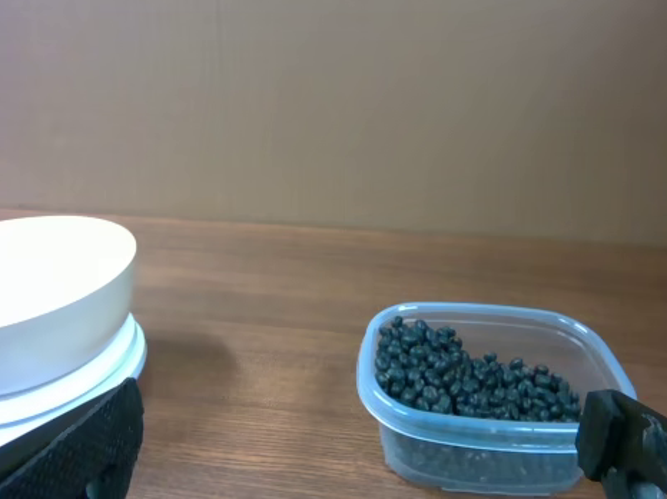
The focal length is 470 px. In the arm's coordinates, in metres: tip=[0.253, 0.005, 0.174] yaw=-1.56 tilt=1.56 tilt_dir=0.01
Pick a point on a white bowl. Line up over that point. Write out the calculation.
White bowl: at (16, 288)
Going straight down, the gripper lands: below the image
Error right in the image ≈ -0.280 m
Error up in the image ≈ 0.248 m
Image right, in the arm's axes = (cos(yaw), sin(yaw)) = (cos(-1.56), sin(-1.56)) = (0.011, -1.000)
Image up, in the arm's axes = (-sin(yaw), cos(yaw)) = (1.000, 0.011)
Move = error right × image right + error up × image up = -0.280 × (0.011, -1.000) + 0.248 × (1.000, 0.011) = (0.245, 0.283) m
Target = tip + move = (0.253, 0.005) + (0.245, 0.283) = (0.498, 0.288) m
Distance to move = √(0.245² + 0.283²) = 0.374 m
Lined up before moving (within 0.02 m)? 0.374 ≥ 0.02, so no
